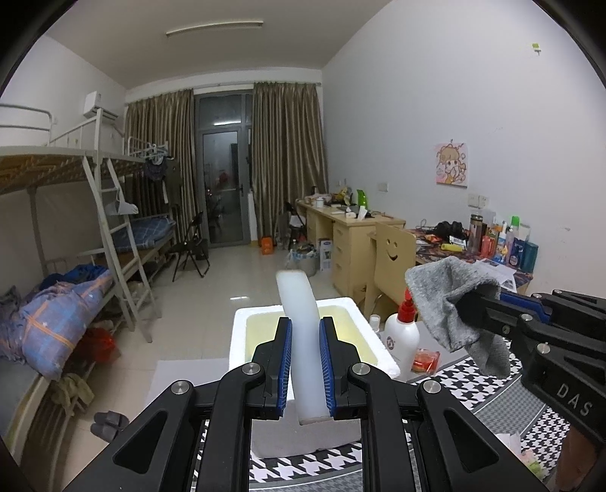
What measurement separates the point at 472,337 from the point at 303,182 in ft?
12.250

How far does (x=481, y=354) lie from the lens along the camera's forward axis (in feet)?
0.325

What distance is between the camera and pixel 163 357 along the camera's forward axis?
1.336m

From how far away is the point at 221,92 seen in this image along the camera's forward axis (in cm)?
281.4

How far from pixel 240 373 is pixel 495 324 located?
0.122 meters

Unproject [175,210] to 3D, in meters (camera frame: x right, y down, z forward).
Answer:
(-1.993, -0.822, 3.136)

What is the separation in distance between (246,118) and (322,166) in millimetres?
1508

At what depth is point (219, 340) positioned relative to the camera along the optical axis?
1.587 meters

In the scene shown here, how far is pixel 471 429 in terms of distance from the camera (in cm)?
4.2

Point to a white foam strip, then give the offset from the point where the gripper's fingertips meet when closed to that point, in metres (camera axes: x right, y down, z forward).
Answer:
(299, 341), offset (-0.003, 0.008, -0.007)

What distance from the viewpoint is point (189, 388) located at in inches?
2.57

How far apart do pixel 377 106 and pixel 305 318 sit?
255.2 cm

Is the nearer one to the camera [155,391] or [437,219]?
[155,391]

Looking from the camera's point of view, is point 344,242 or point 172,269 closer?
point 344,242

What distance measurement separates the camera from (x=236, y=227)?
3.739 meters

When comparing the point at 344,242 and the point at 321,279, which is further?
the point at 321,279

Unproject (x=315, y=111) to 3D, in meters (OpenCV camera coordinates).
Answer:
(0.175, -2.479, 3.229)

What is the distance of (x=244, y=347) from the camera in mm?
257
